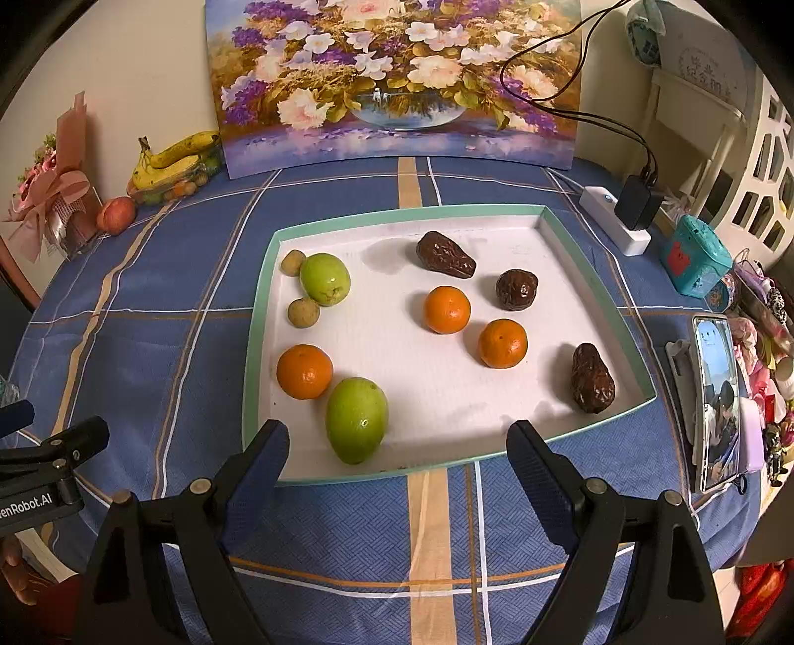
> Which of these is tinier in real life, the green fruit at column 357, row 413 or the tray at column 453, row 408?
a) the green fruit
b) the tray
a)
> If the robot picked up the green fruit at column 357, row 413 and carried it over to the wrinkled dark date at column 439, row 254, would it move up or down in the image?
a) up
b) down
a)
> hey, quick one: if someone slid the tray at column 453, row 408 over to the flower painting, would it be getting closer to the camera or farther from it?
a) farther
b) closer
a)
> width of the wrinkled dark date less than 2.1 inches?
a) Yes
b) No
a)
